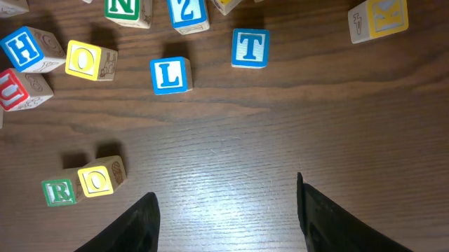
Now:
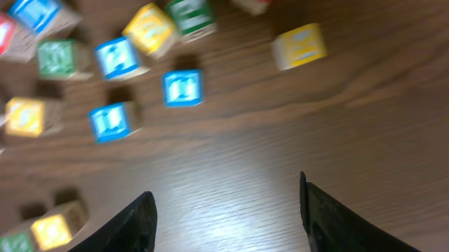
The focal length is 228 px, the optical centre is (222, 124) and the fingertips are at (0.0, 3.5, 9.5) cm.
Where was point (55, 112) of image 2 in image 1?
[109, 61]
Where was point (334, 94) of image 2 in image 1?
[404, 76]
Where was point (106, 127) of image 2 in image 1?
[163, 80]
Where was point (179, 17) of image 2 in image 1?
out of view
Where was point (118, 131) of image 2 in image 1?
[175, 86]
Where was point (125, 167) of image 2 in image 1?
[172, 128]
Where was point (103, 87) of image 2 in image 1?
[160, 40]
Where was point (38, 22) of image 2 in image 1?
out of view
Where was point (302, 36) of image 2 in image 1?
[387, 4]
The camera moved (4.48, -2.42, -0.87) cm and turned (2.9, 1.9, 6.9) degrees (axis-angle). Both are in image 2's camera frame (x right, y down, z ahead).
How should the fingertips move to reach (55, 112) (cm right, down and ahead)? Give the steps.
In image 1: (109, 61)
Lens distortion: small
Without the rotation = (109, 61) rotated by (-2.9, -1.9, -6.9) degrees = (95, 87)
Parallax in x = 95 - 55 = 40 px
Pixels from centre = 95 - 222 = -127 px
Depth = (focal length × move right - pixels from centre × move ahead) / parallax = (228 × 4.48 - (-127) × (-0.87)) / 40 = (1021.44 - 110.49) / 40 = 910.95 / 40 = 22.8 cm
Right of the camera ≈ -16.9 cm
Down from the camera ≈ -1.3 cm
From the fingertips = (right, down, depth) - fingertips = (-16.9, -1.3, 22.8) - (0.0, 3.5, 9.5) = (-16.9, -4.8, 13.3) cm
Would closing now pinch that exact spot? no
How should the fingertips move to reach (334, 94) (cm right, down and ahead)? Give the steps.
In image 1: (404, 76)
Lens distortion: small
Without the rotation = (404, 76) rotated by (-2.9, -1.9, -6.9) degrees = (384, 69)
Parallax in x = 384 - 334 = 50 px
Pixels from centre = 384 - 222 = 162 px
Depth = (focal length × move right - pixels from centre × move ahead) / parallax = (228 × 4.48 - 162 × (-0.87)) / 50 = (1021.44 - (-140.94)) / 50 = 1162.38 / 50 = 23.2 cm
Right of the camera = (x - centre x) × depth / focal length = (334 - 222) × 23.2 / 228 = 11.4 cm
Down from the camera = (y - centre y) × depth / focal length = (94 - 124) × 23.2 / 228 = -3.1 cm
From the fingertips = (right, down, depth) - fingertips = (11.4, -3.1, 23.2) - (0.0, 3.5, 9.5) = (11.4, -6.6, 13.7) cm
Would closing now pinch that exact spot? no
